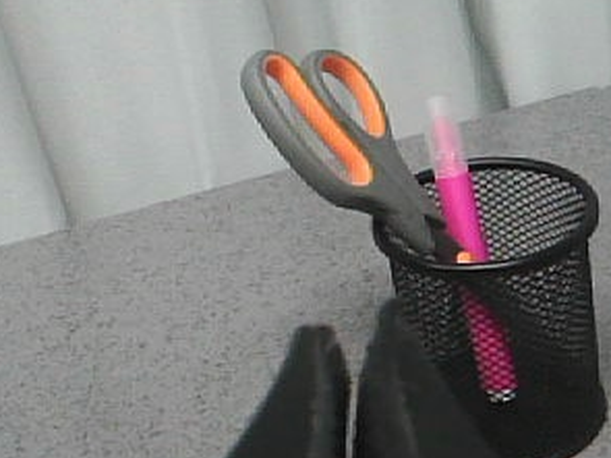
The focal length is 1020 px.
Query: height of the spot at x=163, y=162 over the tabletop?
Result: ~24 mm
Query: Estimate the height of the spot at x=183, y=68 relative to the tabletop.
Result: ~91 mm
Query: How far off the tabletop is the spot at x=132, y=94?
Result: ~74 mm
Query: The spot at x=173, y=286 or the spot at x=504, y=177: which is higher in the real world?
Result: The spot at x=504, y=177
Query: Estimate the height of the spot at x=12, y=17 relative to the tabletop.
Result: ~137 mm
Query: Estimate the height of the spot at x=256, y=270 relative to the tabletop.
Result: ~0 mm
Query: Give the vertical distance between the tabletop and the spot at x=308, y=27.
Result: ~89 mm
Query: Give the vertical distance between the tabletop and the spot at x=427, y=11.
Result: ~84 mm
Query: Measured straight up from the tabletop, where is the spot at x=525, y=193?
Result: ~82 mm
